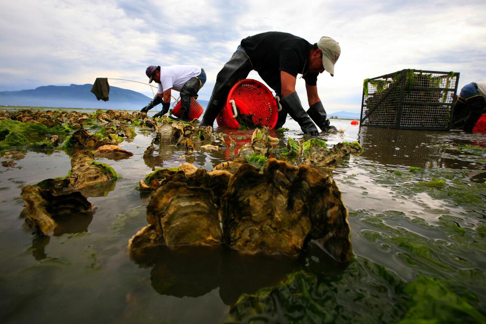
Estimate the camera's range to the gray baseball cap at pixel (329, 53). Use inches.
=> About 69.4 inches
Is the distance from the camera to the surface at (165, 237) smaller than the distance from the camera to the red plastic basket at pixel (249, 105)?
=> Yes
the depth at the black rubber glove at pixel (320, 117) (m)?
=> About 2.251 metres
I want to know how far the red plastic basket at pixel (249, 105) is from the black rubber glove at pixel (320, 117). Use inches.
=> About 23.7 inches
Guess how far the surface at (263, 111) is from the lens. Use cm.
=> About 212.2 centimetres
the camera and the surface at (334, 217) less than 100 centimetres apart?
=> Yes
